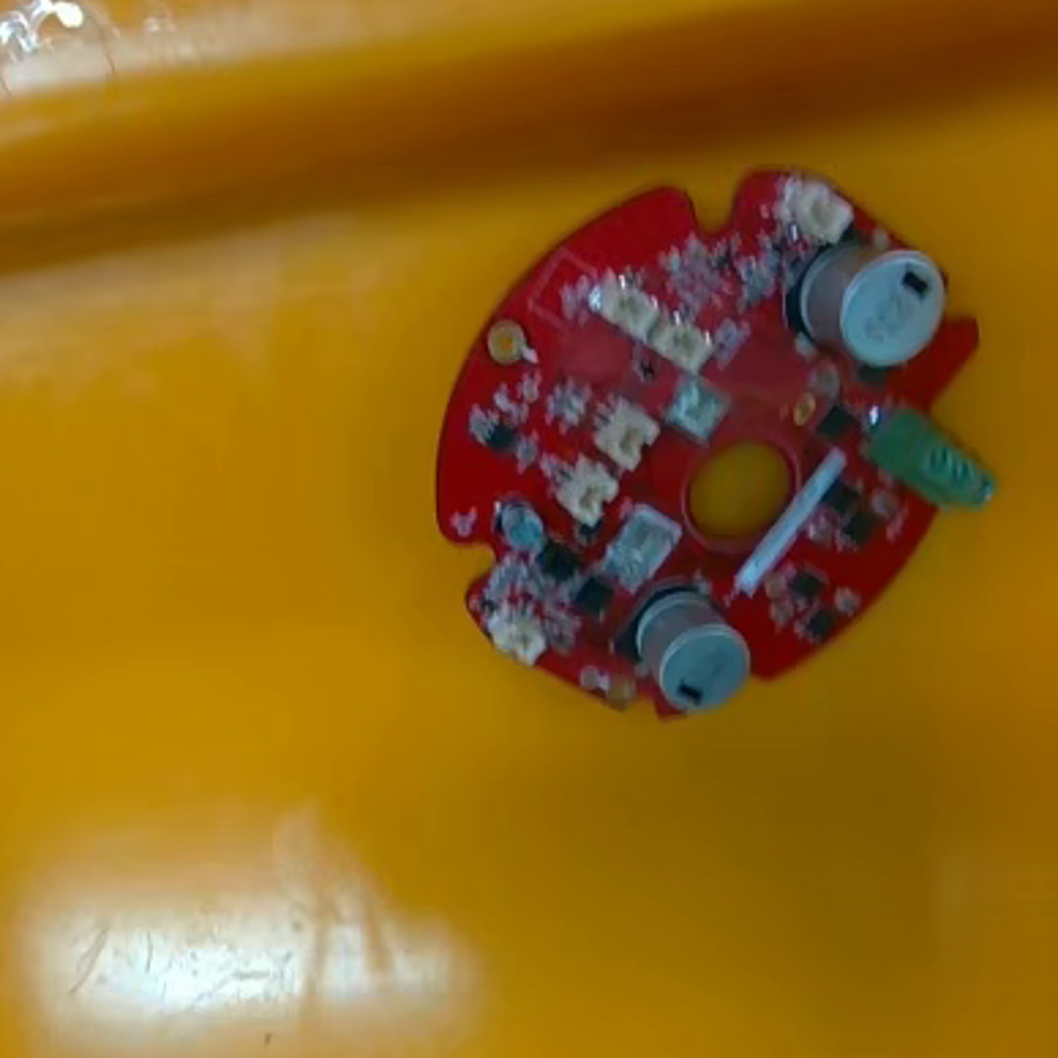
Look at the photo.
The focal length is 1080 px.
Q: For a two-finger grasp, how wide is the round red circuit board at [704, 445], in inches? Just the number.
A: 3.5
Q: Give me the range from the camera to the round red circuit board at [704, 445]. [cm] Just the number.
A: 18.0
